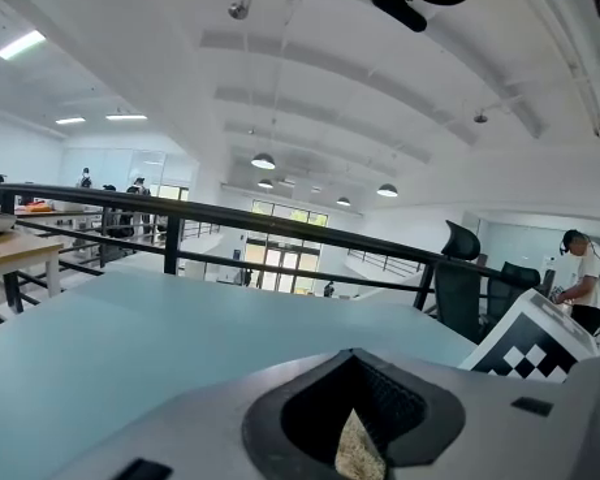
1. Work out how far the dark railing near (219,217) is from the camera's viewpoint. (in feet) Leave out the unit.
2.7
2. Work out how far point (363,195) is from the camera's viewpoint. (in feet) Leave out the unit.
22.9
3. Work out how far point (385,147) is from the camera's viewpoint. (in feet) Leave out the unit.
15.8
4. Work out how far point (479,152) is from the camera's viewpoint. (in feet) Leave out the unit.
11.6
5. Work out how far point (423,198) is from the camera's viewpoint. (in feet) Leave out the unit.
16.4
